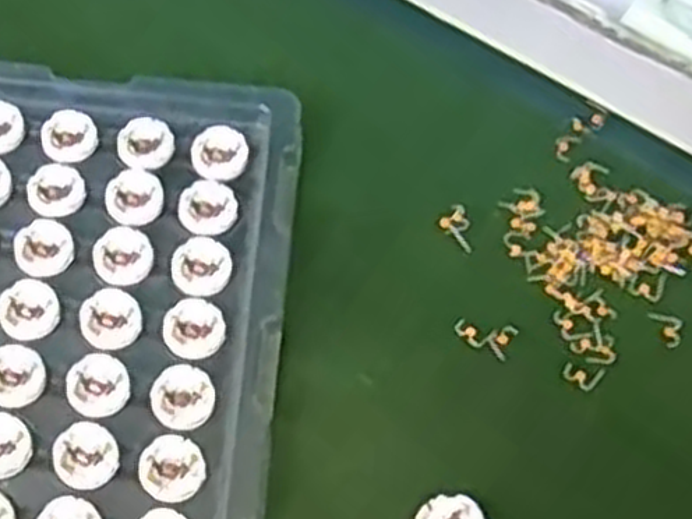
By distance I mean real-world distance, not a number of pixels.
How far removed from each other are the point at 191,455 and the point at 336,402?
0.195 ft

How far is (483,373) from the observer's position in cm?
40.8

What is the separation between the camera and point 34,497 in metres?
0.34

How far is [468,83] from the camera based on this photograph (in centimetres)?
48.1

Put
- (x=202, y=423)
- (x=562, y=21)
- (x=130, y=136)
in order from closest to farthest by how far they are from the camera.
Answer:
1. (x=202, y=423)
2. (x=130, y=136)
3. (x=562, y=21)

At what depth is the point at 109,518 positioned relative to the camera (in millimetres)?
346

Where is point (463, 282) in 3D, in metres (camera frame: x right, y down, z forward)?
(0.044, 0.010, 0.428)

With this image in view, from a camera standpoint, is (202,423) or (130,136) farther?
(130,136)

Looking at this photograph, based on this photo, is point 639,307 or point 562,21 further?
point 562,21

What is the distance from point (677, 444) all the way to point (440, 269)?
0.11 metres

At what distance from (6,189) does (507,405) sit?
0.21 metres

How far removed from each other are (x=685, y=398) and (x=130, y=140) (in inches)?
9.41

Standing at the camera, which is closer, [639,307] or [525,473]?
[525,473]

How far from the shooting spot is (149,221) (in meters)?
0.41

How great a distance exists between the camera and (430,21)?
1.635 feet

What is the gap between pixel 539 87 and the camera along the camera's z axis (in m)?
0.49

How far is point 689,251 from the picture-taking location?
0.45 m

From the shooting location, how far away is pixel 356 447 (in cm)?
38.1

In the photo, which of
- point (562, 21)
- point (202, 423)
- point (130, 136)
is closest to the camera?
point (202, 423)

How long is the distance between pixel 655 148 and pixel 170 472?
25.3cm

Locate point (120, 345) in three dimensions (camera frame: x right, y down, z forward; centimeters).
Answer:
(-8.5, 3.2, 38.2)

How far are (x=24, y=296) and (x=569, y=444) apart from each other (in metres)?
0.21

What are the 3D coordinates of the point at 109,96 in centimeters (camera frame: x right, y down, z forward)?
(-10.3, -6.9, 44.1)
